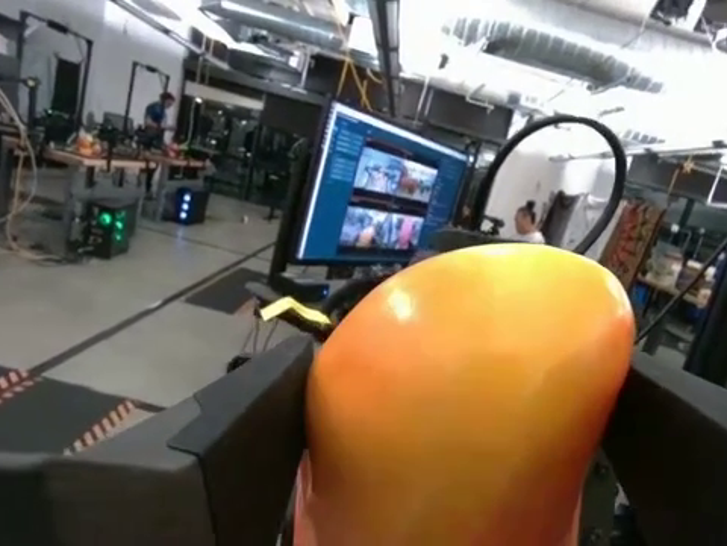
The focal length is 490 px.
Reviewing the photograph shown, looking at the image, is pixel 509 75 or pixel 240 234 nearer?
pixel 509 75

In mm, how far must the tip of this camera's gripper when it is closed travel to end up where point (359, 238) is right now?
1277

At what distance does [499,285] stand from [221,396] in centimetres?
4.9

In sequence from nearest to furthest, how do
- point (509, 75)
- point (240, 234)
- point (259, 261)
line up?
point (509, 75) → point (259, 261) → point (240, 234)

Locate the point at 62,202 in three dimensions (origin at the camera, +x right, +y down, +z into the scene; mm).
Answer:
(-2446, -574, 4182)

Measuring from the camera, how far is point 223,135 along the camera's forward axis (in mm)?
5741

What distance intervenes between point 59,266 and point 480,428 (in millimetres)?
4389

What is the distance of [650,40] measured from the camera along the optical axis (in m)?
3.464

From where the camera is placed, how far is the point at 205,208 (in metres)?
5.703

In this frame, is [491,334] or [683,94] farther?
[683,94]

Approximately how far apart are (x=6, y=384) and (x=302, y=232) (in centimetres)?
188.6

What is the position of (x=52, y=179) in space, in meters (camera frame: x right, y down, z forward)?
(-2.533, -0.760, 4.189)

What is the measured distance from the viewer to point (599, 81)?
12.271 ft

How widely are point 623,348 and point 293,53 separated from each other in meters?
6.004

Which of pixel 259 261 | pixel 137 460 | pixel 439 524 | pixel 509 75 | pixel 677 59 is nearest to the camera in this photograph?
pixel 137 460

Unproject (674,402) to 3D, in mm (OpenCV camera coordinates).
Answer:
(48, 20, 71)

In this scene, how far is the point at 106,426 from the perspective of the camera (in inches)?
85.41

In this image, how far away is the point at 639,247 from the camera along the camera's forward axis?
166.86 inches

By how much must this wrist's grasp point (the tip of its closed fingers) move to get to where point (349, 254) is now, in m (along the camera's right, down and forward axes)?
(-0.055, -0.072, 1.260)

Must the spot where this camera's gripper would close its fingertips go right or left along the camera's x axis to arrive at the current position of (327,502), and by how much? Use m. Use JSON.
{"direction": "left", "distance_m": 0.025}

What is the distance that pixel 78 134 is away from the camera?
4.289 metres

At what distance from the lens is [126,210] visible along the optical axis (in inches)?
169.69

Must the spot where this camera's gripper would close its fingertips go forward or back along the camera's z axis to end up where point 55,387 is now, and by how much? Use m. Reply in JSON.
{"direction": "forward", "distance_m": 2.258}

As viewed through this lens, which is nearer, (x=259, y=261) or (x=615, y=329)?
(x=615, y=329)

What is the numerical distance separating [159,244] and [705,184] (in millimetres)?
5591

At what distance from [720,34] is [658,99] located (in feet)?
3.709

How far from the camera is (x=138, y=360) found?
2781 millimetres
